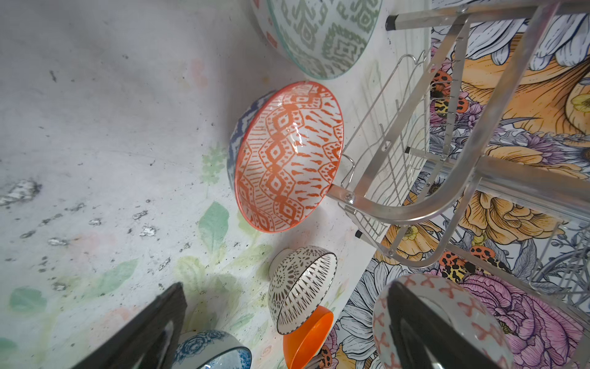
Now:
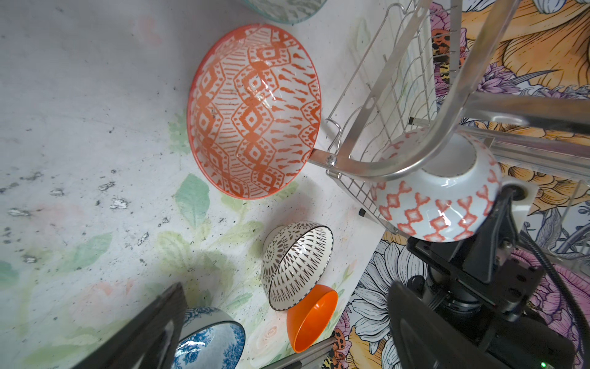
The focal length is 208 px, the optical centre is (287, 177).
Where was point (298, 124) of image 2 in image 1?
[318, 160]
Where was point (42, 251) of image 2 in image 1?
[72, 279]
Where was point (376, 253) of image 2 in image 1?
[366, 271]
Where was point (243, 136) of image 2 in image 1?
[266, 167]
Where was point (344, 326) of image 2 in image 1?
[332, 343]
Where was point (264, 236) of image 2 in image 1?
[271, 258]
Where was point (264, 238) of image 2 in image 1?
[271, 260]
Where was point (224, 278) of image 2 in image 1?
[231, 300]
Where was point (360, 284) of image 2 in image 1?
[350, 302]
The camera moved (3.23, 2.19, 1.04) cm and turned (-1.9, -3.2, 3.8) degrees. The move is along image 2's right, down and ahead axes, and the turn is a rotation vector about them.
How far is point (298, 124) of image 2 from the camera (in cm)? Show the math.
In image 1: (318, 160)
Lens distortion: small
Corrected for the turn = (318, 160) rotated by (1.9, 3.2, -3.8) degrees = (329, 150)
Disparity in x = 329 - 298 = 31 px
Pixels from centre = 329 - 287 = 42 px
Depth = (focal length * move right - pixels from centre * move ahead) / disparity = (208 * 3.23 - 42 * 1.04) / 31 = (671.84 - 43.68) / 31 = 628.16 / 31 = 20.3 cm
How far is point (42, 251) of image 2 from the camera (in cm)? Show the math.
In image 1: (72, 279)
Lens distortion: small, but non-square pixels can throw off triangulation
Estimated depth ~ 13.9 cm
